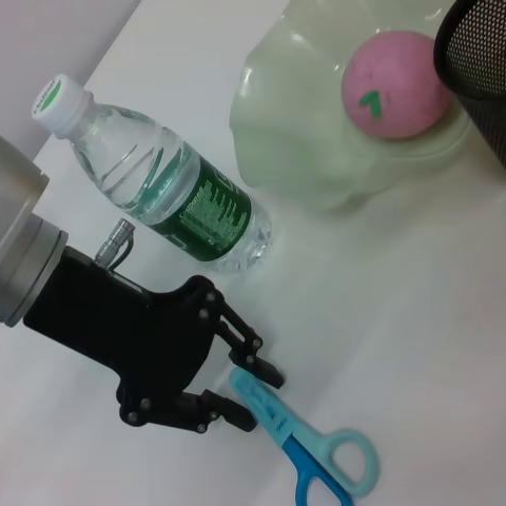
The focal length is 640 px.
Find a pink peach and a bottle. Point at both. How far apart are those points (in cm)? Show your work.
Pink peach: pixel (393, 85), depth ≈ 37.1 cm
Bottle: pixel (175, 190), depth ≈ 39.4 cm
Offset across the image ≈ 14.1 cm
Depth offset = 39.4 - 37.1 = 2.3 cm
Total distance = √(offset across the image² + depth offset²) = √(14.1² + 2.3²) = 14.3 cm
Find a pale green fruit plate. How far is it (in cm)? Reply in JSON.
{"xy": [307, 158], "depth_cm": 44.2}
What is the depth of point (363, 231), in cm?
40.1
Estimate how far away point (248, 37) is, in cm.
61.0
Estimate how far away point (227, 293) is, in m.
0.456
